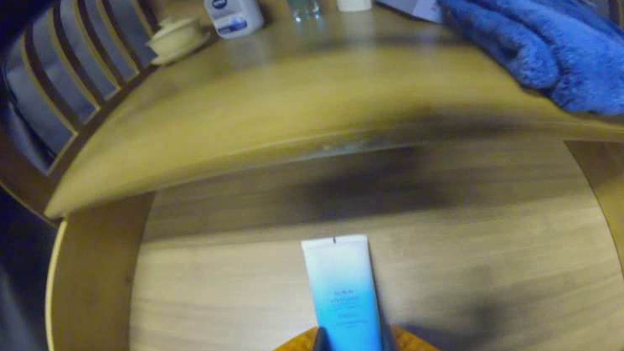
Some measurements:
Question: Check whether the distance from the camera to the light wooden countertop at (282, 116) exceeds 13 inches.
Answer: No.

Question: I want to know how far the spot at pixel (182, 348) is from the camera.
Answer: The spot at pixel (182, 348) sits about 6.5 inches away.

Question: Looking at this photo, what's the depth of the spot at pixel (199, 326)?
Answer: It's 7.0 inches away.

